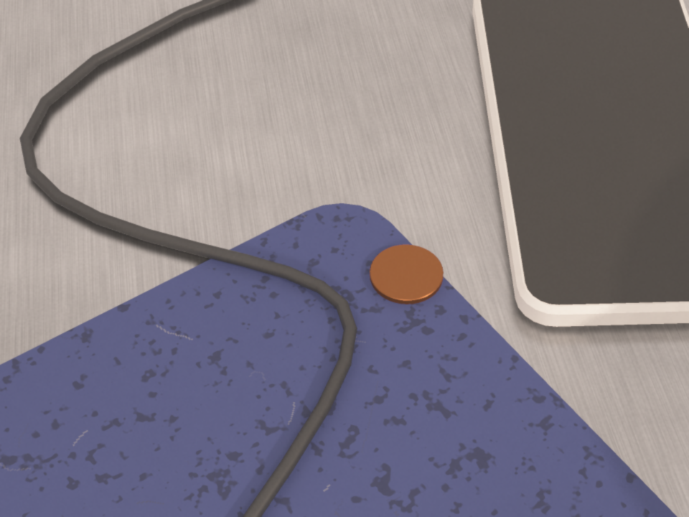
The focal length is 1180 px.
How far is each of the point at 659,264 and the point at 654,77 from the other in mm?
77

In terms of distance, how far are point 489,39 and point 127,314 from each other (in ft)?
0.484

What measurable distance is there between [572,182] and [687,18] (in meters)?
0.088

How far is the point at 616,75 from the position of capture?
364 mm

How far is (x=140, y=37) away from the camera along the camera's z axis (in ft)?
1.272

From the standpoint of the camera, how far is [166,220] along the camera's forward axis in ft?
1.109

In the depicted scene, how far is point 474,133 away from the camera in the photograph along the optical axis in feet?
1.179

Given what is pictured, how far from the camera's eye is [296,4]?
1.322 ft

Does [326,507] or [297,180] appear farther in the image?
[297,180]

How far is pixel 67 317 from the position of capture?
1.034 feet

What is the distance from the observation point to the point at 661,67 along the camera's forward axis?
36.6cm

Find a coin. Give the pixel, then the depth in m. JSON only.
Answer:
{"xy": [406, 274], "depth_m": 0.320}

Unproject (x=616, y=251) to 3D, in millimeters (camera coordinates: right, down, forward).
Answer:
(73, -2, 316)

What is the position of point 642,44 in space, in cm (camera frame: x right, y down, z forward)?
(9.4, -6.8, 37.3)

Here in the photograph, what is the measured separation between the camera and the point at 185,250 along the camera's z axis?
327mm

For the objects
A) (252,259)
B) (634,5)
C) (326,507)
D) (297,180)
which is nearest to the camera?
(326,507)

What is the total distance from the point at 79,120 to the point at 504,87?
5.19 inches

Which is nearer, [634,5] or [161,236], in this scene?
[161,236]
